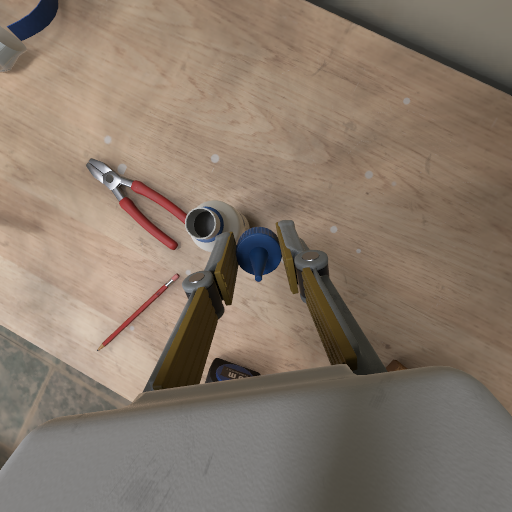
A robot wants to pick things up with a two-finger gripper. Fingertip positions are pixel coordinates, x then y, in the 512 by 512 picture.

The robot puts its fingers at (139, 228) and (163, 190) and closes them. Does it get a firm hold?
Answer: Yes

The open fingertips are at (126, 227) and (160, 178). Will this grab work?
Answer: Yes

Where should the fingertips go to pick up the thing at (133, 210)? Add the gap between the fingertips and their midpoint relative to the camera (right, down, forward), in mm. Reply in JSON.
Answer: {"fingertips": [[125, 219], [153, 179]], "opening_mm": 71, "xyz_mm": [-168, -80, 354]}

